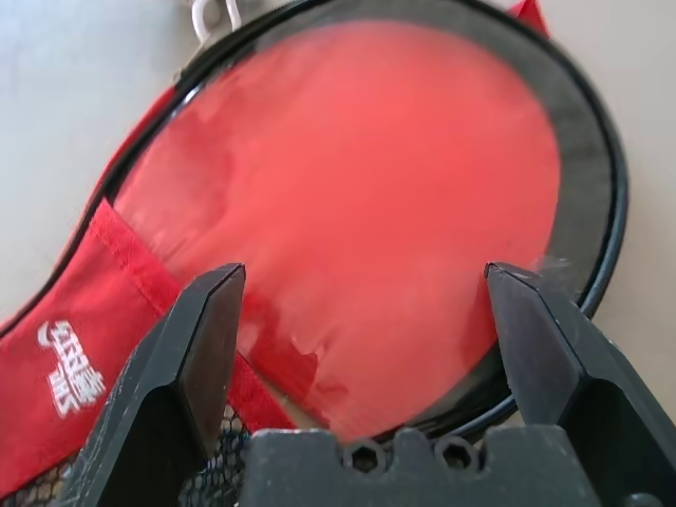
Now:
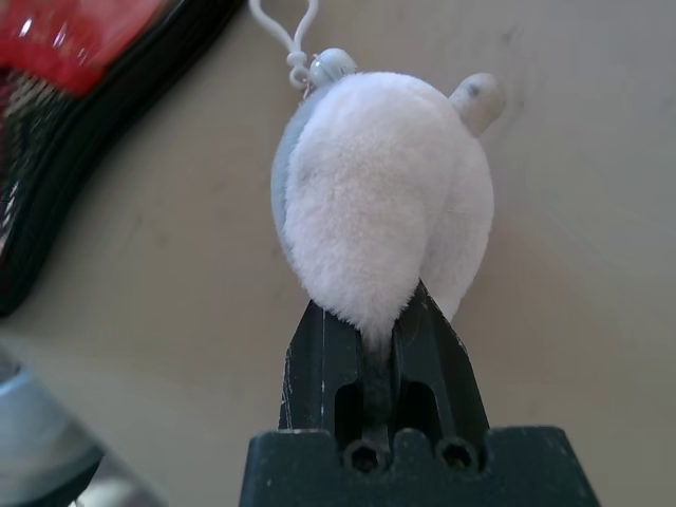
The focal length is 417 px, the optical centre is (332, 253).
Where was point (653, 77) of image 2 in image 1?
out of view
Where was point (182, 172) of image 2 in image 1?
out of view
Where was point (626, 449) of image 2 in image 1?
out of view
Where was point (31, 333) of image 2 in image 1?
out of view
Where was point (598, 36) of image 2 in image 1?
out of view
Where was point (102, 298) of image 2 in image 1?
out of view
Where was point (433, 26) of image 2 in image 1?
out of view
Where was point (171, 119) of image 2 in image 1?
out of view
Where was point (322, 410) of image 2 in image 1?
on the gripper
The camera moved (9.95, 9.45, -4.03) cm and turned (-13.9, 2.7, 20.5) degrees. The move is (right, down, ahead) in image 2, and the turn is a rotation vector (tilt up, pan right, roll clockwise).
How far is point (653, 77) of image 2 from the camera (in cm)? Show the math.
Match in image 1: out of view, so can't triangulate
Depth ≈ 12.5 cm
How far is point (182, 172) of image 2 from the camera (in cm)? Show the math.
Match in image 1: out of view, so can't triangulate
Depth ≈ 15.3 cm
